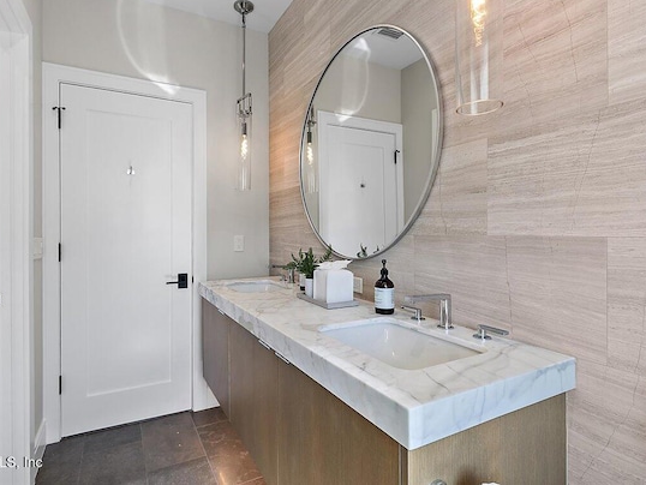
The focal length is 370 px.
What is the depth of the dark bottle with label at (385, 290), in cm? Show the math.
Endpoints: (384, 259), (384, 314)
Physical span ≈ 21.5 cm
Apparent span = 314 − 259 = 55 px
Distance from the camera = focal length × physical span / apparent span = 370 × 21.5 / 55 = 144.6 cm
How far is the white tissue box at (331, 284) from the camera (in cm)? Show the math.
Endpoints: (313, 286), (353, 286)
Physical span ≈ 17.6 cm
Apparent span = 353 − 313 = 40 px
Distance from the camera = focal length × physical span / apparent span = 370 × 17.6 / 40 = 162.8 cm
